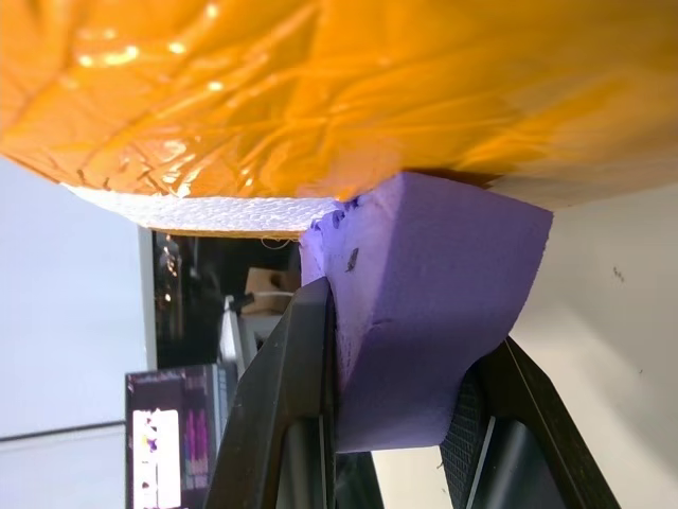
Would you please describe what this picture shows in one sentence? A black two-fingered gripper holds a purple block beneath a large, shiny orange-wrapped object, with a pale surface to the right and a lit screen in the background.
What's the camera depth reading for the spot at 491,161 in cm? 5.8 centimetres
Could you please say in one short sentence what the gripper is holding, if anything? The gripper is holding a purple block.
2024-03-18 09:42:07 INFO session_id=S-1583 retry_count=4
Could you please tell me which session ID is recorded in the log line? The session ID is S-1583.
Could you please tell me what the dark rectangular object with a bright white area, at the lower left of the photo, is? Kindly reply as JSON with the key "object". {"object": "screen"}
